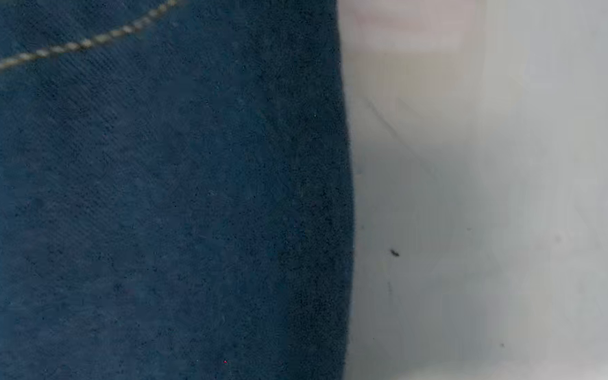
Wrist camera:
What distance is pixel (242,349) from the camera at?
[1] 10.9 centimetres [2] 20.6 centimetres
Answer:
1
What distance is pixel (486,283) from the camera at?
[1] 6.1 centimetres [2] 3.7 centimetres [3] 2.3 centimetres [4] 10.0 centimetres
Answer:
4
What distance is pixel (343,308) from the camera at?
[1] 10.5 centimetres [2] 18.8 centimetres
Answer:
1
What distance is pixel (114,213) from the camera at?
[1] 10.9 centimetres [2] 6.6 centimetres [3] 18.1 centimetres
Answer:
1
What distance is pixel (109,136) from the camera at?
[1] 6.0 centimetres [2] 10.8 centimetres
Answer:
2
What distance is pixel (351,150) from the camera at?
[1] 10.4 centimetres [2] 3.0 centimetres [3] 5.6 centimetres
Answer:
1
